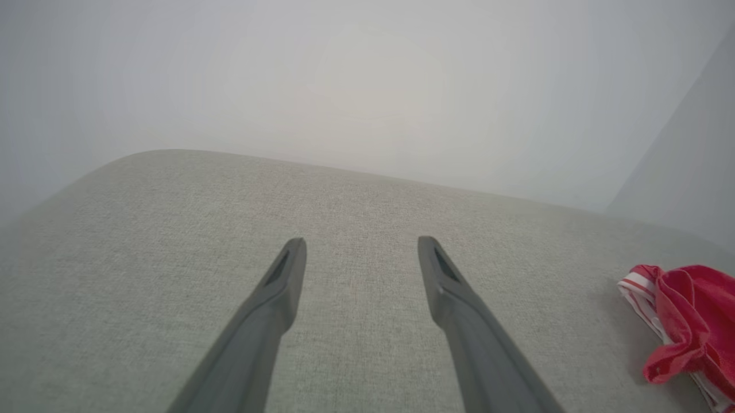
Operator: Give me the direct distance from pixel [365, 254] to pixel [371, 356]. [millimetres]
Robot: 96
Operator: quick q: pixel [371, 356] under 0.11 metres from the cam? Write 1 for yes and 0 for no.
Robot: 0
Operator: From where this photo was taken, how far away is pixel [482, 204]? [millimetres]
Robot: 397
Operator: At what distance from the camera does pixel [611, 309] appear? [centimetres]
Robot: 25.4
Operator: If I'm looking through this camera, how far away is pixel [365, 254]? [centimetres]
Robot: 26.8
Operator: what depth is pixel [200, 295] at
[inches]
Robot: 8.3
